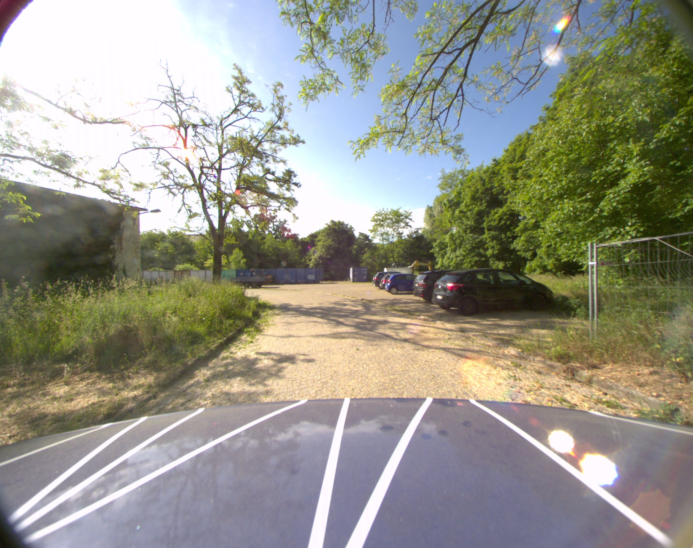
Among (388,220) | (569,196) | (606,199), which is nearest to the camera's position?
(606,199)

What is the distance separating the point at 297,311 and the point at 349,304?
293 cm

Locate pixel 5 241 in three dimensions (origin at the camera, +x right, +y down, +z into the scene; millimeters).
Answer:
(-12663, -1304, 9003)

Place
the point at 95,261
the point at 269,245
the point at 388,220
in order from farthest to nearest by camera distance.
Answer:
the point at 269,245 > the point at 388,220 > the point at 95,261

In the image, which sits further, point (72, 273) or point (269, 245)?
point (269, 245)

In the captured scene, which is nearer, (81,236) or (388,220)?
(81,236)

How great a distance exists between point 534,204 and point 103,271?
23204mm

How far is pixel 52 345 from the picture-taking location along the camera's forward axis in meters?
4.59

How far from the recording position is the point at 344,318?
9186 mm

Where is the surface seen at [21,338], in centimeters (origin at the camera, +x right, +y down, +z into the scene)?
(-594, 112, 442)

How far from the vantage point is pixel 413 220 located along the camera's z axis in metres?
52.8

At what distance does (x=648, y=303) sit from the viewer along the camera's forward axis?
6740mm

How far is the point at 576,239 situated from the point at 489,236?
42.2 ft

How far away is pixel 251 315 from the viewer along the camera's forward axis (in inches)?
369

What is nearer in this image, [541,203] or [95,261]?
[95,261]

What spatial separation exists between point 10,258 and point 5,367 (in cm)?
845

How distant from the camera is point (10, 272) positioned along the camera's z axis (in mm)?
9021

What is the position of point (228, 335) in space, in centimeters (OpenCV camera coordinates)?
(-324, 159, 663)

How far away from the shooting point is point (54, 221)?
10299 millimetres

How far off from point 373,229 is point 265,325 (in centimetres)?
4694

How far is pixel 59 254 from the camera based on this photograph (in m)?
10.3

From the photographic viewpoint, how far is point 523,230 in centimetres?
2128

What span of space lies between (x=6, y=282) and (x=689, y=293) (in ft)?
69.8
